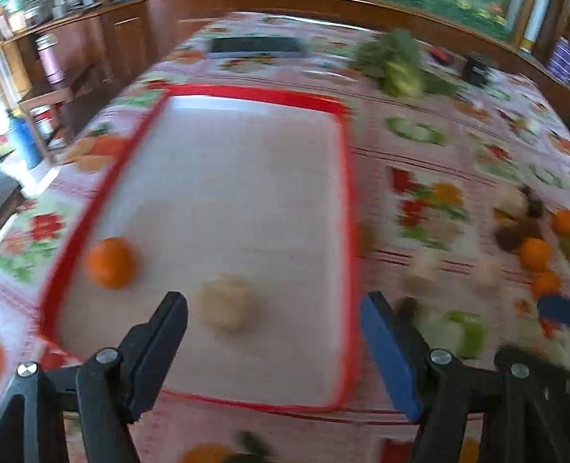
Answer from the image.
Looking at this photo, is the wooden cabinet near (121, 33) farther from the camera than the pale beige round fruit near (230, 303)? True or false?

True.

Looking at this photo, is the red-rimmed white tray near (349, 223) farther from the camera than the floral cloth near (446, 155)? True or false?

False.

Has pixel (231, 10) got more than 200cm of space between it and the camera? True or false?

False.

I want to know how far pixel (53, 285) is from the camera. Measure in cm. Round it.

Roughly 16cm from the viewpoint.

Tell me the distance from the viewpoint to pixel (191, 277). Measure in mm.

Pixel (191, 277) sits about 202mm away.

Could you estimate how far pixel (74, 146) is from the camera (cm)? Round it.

It's 27cm away.

